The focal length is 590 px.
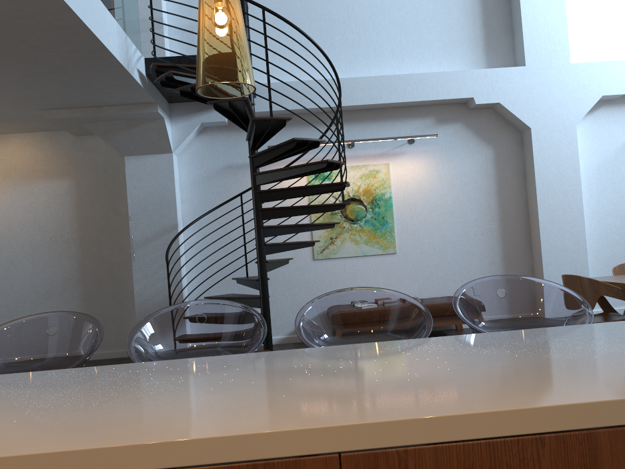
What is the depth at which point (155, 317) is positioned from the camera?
2403 millimetres

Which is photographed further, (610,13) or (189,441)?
(610,13)

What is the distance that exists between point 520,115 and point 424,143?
127 centimetres

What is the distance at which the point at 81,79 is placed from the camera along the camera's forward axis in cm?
568

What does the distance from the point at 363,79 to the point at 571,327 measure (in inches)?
238

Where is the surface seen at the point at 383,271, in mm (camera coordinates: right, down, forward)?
(935, 485, 7808)

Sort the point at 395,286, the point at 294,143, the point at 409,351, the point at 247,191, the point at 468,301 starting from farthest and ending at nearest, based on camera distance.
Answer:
1. the point at 395,286
2. the point at 247,191
3. the point at 294,143
4. the point at 468,301
5. the point at 409,351

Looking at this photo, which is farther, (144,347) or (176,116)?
(176,116)

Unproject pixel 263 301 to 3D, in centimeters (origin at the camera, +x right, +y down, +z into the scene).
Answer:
(-51, 71, 623)

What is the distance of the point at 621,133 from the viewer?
797 cm

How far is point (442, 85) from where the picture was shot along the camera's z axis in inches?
299

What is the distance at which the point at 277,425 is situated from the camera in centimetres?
112

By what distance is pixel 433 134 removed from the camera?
7.61 m

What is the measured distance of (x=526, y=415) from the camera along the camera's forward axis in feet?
3.65

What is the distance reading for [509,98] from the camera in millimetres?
7631

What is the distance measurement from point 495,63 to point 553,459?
7.63 meters

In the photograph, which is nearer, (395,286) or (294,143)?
(294,143)

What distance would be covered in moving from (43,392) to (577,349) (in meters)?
1.46

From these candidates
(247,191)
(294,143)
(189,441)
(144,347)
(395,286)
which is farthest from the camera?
(395,286)

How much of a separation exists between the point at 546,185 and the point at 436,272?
180 cm

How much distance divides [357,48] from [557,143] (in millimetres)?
2905

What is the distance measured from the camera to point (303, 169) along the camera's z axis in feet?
19.3

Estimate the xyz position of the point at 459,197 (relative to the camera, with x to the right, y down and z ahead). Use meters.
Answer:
(1.96, -0.49, 7.87)
